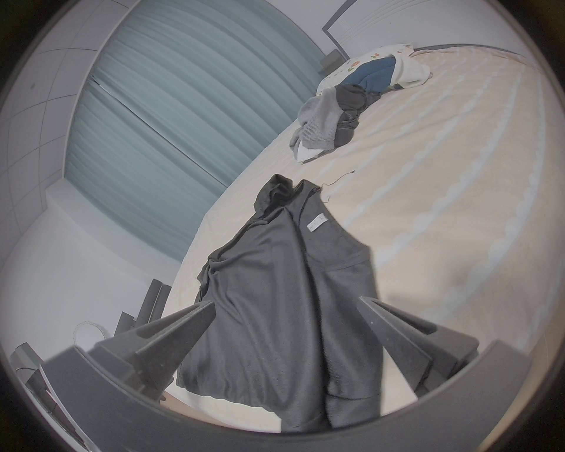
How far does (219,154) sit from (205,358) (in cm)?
162.2

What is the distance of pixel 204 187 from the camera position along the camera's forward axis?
158.7 cm

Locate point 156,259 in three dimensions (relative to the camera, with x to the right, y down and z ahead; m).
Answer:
(-1.951, 0.519, 1.916)

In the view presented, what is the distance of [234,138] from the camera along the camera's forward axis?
1.340 meters

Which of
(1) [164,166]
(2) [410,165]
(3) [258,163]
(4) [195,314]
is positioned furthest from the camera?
(1) [164,166]

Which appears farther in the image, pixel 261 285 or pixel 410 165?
pixel 261 285

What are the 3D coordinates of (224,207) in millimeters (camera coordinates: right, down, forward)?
(-347, -114, 883)

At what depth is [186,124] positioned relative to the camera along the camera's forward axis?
116.7 centimetres

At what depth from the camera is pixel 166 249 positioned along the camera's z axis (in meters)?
2.032

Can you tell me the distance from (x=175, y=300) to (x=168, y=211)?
5.038 feet

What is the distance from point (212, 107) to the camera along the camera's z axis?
1.126 meters

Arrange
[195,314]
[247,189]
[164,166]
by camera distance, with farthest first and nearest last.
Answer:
[164,166], [247,189], [195,314]

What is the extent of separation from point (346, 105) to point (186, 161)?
1627mm

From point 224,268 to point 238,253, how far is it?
66 mm

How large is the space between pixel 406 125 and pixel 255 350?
0.445 metres

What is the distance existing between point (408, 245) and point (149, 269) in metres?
2.718

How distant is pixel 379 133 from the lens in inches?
9.68

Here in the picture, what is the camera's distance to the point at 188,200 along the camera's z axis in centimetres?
163.7

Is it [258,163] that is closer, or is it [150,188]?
[258,163]

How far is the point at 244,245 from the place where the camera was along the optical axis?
14.71 inches

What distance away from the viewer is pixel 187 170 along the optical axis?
4.699 ft

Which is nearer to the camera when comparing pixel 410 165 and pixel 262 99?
pixel 410 165

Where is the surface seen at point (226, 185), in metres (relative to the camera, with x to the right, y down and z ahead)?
(-0.620, -0.454, 1.615)
